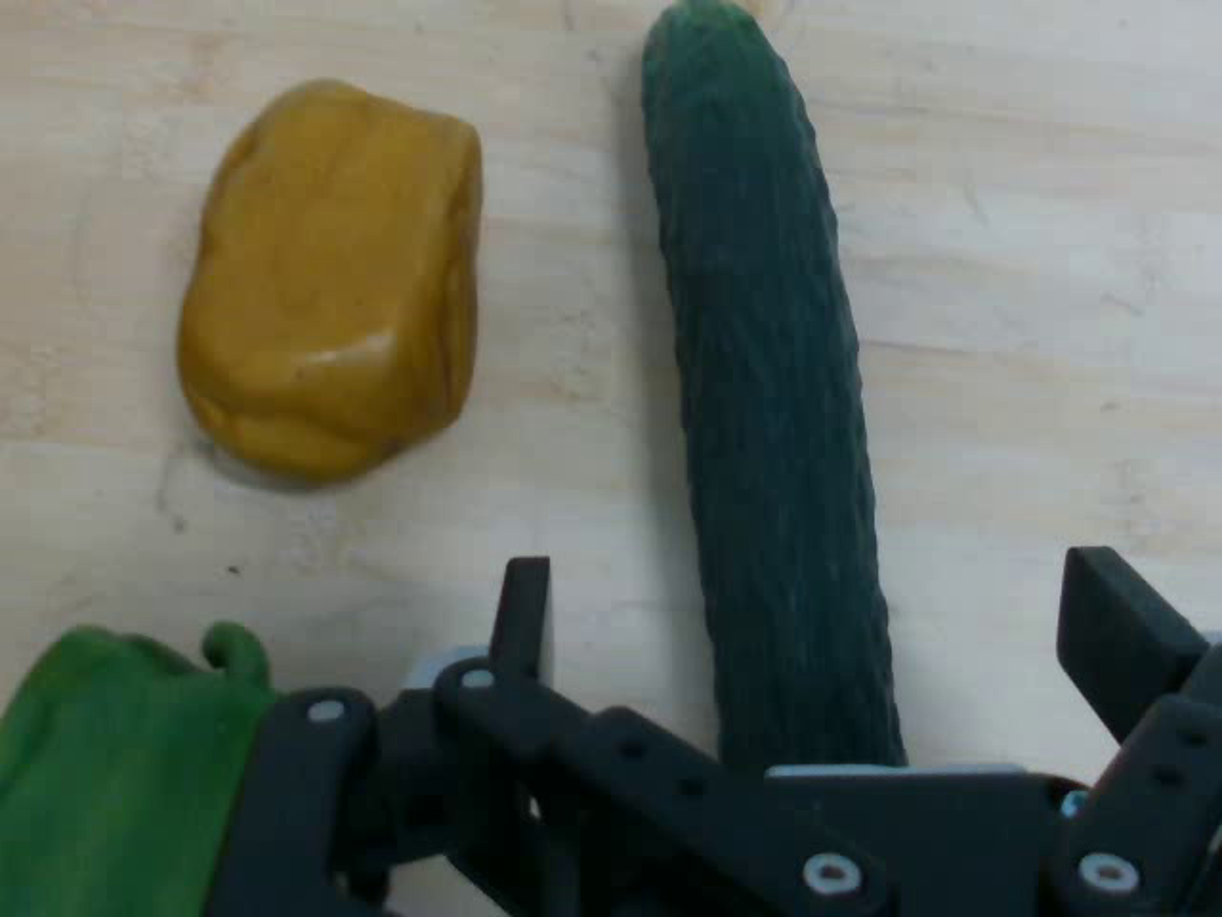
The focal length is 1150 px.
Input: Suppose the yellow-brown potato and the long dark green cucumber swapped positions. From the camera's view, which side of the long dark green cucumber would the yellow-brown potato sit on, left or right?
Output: Right
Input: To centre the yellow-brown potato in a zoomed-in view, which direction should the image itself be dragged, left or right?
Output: Right
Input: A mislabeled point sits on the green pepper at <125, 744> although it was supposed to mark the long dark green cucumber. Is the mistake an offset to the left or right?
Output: Left
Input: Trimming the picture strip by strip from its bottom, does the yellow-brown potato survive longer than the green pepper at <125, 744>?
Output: Yes
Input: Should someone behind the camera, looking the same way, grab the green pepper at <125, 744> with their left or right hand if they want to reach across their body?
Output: Right
